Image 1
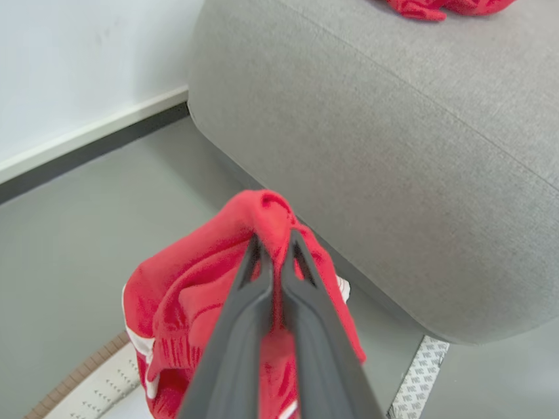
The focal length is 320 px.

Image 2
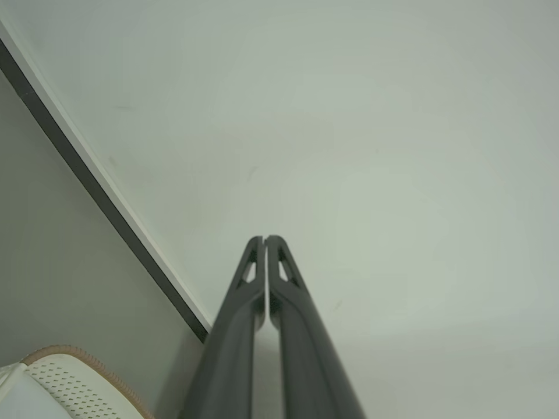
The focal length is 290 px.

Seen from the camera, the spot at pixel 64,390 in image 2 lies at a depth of 14.8 inches.
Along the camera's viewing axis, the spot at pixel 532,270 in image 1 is 11.5 inches out.
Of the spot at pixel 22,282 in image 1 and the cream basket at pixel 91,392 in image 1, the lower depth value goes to the cream basket at pixel 91,392 in image 1.
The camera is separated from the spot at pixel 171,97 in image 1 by 23.6 inches.
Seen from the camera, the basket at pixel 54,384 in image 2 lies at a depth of 14.4 inches.
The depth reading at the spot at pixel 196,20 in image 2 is 18.2 inches.
